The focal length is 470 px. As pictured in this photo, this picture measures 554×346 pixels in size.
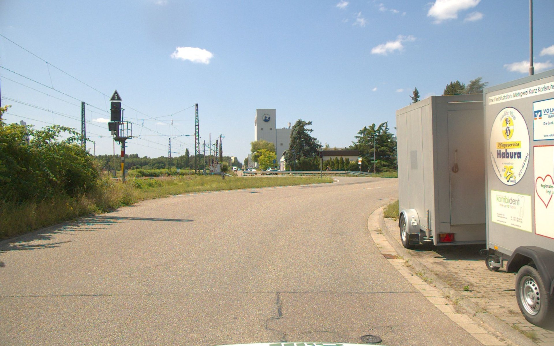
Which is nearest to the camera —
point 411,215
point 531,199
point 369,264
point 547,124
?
point 547,124

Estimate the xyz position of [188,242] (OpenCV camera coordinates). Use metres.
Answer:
(-1.87, 1.38, 9.36)

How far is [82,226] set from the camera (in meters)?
11.3

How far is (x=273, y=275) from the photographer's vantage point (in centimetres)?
662

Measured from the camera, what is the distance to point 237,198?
67.7 ft

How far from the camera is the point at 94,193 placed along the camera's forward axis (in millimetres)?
15276

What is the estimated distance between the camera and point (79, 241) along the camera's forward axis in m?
9.26

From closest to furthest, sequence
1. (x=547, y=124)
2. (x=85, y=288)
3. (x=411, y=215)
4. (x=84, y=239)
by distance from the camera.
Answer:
(x=547, y=124) < (x=85, y=288) < (x=411, y=215) < (x=84, y=239)

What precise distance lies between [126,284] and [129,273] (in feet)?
1.84

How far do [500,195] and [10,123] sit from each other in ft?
40.8

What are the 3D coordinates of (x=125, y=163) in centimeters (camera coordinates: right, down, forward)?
(-1054, -41, 3140)

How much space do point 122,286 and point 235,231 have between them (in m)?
5.06

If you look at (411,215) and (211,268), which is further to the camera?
(411,215)

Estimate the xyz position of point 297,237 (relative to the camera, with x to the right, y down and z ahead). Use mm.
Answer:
(341, 1373, 9988)

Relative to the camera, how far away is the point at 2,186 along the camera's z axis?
1080cm

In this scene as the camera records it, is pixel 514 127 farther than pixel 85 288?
No

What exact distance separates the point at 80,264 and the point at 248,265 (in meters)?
2.60

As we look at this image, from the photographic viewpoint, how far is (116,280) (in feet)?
20.3

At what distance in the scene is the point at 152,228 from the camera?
11120mm

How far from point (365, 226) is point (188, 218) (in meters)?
4.89

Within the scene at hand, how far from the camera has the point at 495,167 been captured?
18.5 ft

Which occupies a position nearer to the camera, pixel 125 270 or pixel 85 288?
pixel 85 288

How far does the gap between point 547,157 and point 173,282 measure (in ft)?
15.1
